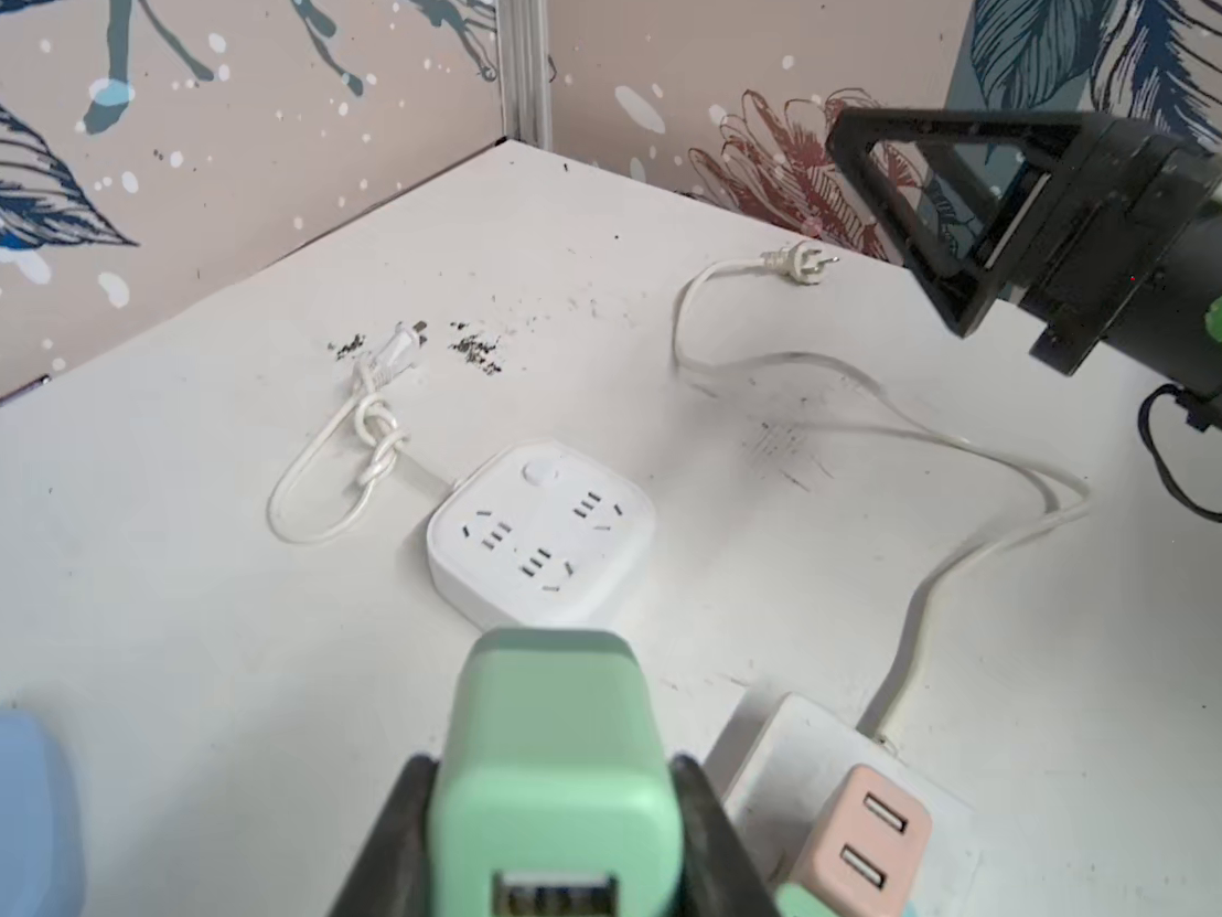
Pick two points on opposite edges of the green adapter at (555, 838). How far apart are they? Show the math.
True span: about 2.5 cm
Endpoints: (427, 834), (682, 843)
Span in the image = sqrt((682 - 427)^2 + (843 - 834)^2) = 255 px
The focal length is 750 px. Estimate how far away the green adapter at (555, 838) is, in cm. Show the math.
Depth = focal length * true span / span in the image = 750 * 2.5 / 255 = 7.4 cm
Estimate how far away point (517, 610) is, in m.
0.337
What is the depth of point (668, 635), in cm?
35.9
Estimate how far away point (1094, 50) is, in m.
0.496
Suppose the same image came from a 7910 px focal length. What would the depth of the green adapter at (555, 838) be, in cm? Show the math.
Depth = focal length * true span / span in the image = 7910 * 2.5 / 255 = 77.5 cm
